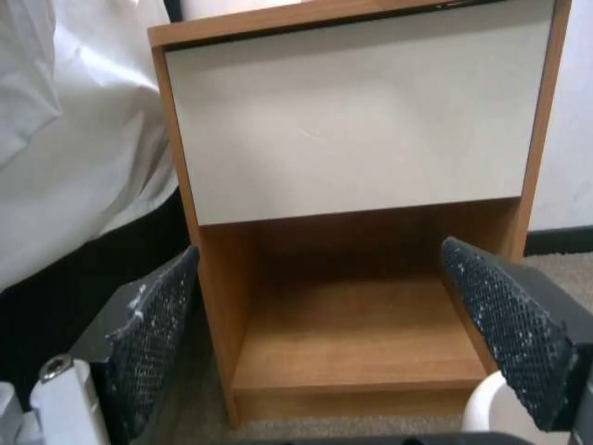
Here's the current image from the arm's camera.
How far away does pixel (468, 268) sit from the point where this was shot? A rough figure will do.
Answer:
11cm.
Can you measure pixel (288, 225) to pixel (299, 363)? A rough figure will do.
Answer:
27cm.
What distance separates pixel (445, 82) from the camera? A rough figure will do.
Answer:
29cm.
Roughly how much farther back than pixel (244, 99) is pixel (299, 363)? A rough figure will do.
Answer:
17cm.
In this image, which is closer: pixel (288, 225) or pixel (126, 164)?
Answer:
Pixel (126, 164).
